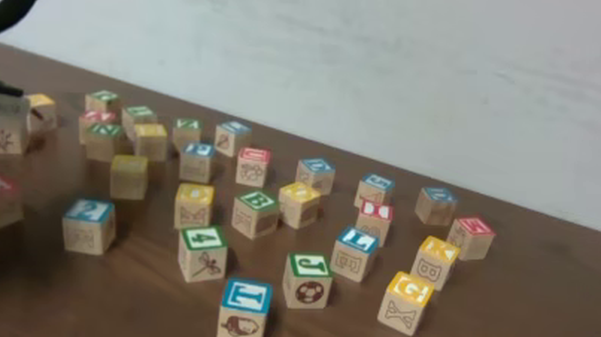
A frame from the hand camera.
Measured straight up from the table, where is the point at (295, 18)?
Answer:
Roughly 14.6 cm.
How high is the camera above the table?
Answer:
Roughly 24.7 cm.
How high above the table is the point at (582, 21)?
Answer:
Roughly 21.8 cm.
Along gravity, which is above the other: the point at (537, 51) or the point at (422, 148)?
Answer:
The point at (537, 51).
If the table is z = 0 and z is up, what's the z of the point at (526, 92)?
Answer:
Roughly 13.4 cm.
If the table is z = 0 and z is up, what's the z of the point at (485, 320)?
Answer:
Roughly 0.0 cm.
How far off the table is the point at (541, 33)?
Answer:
Roughly 19.8 cm.
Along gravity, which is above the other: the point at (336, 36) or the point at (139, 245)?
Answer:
The point at (336, 36).
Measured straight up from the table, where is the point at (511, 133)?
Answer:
Roughly 8.4 cm.
